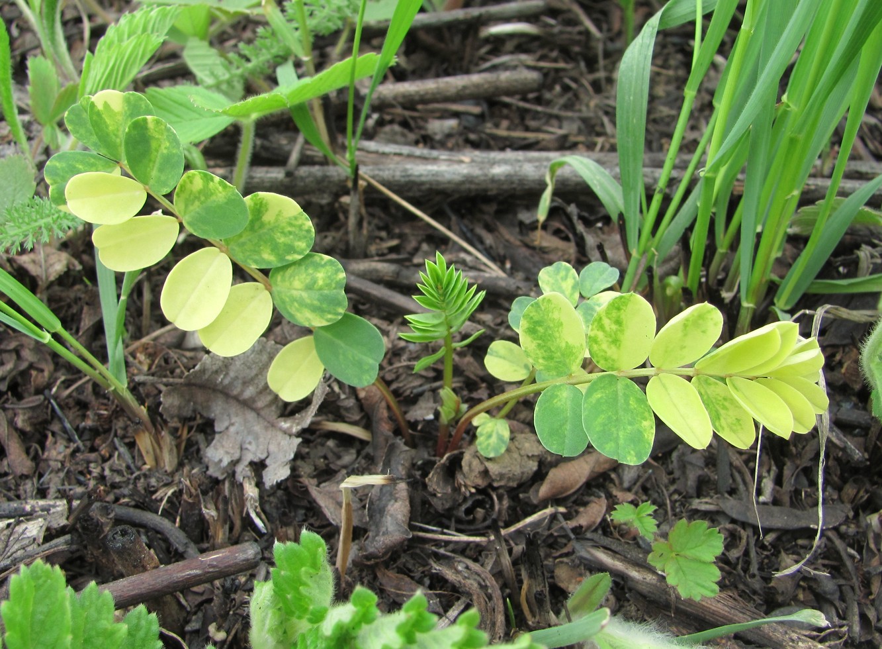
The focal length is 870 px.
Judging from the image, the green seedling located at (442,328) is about 4 cm long.
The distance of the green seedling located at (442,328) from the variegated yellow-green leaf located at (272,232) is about 4 cm.
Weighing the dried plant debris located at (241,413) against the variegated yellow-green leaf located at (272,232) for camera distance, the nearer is the variegated yellow-green leaf.
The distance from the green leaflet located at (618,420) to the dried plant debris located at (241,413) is 10 cm.
